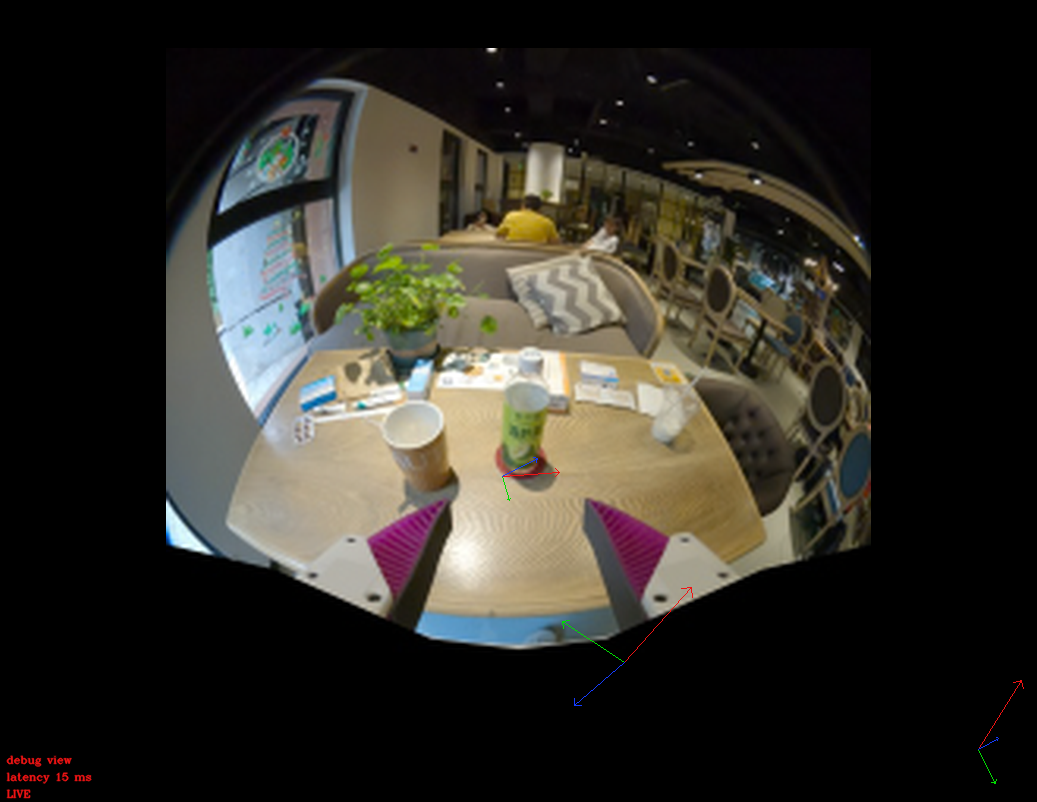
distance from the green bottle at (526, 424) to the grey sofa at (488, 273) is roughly 4 feet
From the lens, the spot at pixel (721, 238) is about 14 feet away.
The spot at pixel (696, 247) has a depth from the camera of 16 feet.
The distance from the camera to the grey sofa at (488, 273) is 5 feet.
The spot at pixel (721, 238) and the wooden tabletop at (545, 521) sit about 24 feet from each other.
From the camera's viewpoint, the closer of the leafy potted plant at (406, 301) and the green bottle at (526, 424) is the green bottle.
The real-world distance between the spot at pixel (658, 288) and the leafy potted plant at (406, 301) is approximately 11 feet.
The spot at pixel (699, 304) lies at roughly 8 feet from the camera.
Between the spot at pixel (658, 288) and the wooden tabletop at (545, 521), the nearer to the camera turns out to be the wooden tabletop at (545, 521).
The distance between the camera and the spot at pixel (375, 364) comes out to 2 feet.
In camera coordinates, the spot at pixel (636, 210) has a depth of 16 feet.
